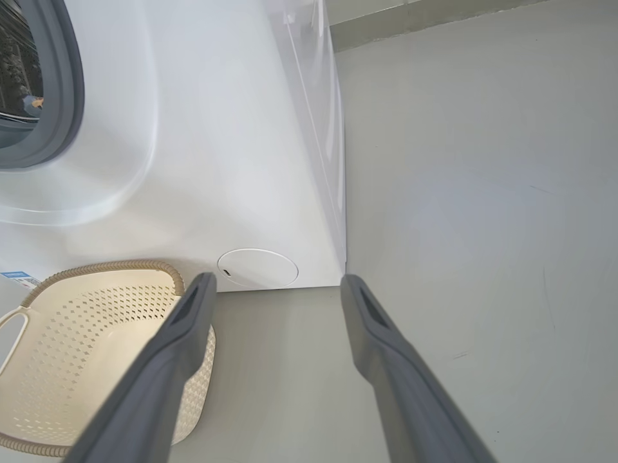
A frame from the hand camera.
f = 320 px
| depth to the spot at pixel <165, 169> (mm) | 270 |
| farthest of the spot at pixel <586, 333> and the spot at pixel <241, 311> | spot at pixel <241, 311> |
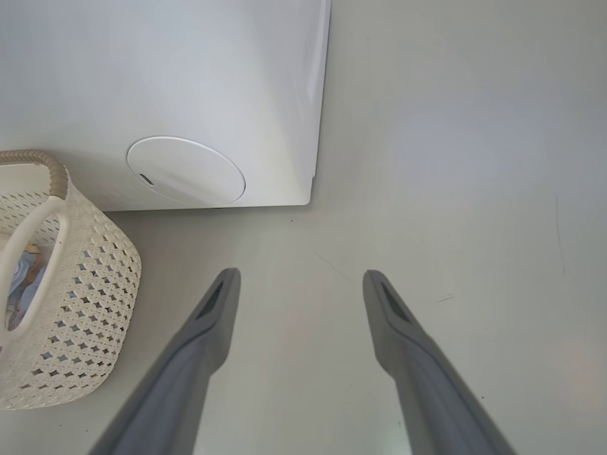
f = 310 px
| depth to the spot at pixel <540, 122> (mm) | 330 |
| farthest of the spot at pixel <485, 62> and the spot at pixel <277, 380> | spot at pixel <485, 62> |
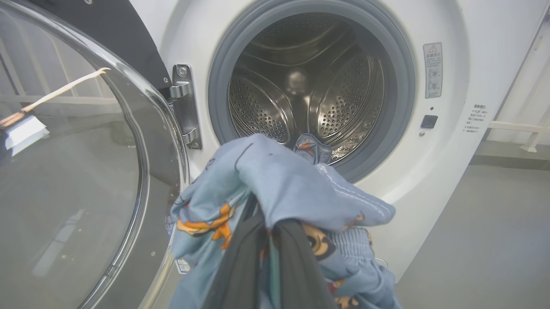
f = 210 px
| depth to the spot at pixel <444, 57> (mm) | 300 |
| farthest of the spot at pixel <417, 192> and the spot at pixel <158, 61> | spot at pixel <417, 192> |
